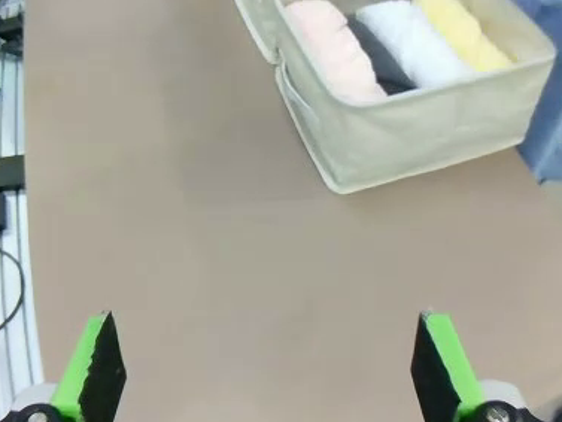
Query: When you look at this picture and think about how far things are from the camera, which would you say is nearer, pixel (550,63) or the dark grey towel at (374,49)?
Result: Going with pixel (550,63).
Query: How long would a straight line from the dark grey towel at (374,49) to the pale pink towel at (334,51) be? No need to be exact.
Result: roughly 8 centimetres
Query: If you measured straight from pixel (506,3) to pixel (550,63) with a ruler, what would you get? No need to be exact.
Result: roughly 11 centimetres
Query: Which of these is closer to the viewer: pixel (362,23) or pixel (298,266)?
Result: Pixel (298,266) is the nearer one.
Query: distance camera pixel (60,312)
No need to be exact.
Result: Maybe 53 centimetres.
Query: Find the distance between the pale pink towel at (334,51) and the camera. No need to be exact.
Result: About 58 centimetres from the camera.
